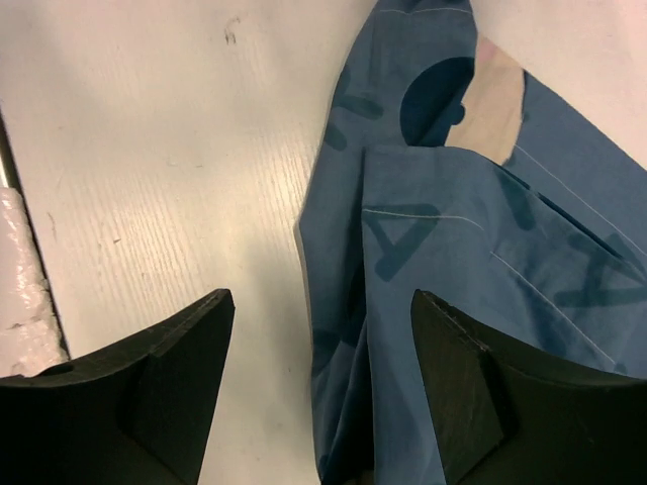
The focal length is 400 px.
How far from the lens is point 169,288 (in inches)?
9.43

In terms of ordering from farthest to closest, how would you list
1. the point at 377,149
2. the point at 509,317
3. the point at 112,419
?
the point at 509,317
the point at 377,149
the point at 112,419

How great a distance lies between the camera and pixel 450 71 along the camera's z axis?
26.8cm

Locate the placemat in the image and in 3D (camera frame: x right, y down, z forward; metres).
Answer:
(455, 253), at (0.076, 0.007, 0.223)

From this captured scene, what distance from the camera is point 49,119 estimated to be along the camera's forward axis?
0.747 ft

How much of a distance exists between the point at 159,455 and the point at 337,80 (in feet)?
0.765

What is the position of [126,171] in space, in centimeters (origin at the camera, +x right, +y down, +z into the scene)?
(-11.5, -4.1, 23.5)

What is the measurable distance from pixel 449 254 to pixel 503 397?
0.519ft

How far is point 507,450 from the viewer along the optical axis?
7.0cm

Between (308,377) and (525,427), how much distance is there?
0.203 m

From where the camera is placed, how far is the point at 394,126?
0.859 ft

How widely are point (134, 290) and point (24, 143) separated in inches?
4.10

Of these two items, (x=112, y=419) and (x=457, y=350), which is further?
(x=457, y=350)

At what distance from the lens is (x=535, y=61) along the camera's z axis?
11.07 inches

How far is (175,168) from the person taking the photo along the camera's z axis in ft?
0.788

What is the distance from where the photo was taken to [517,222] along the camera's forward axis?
26.8 centimetres

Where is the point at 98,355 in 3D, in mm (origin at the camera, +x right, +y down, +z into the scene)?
(-48, 25, 86)

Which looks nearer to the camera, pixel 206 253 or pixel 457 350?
pixel 457 350
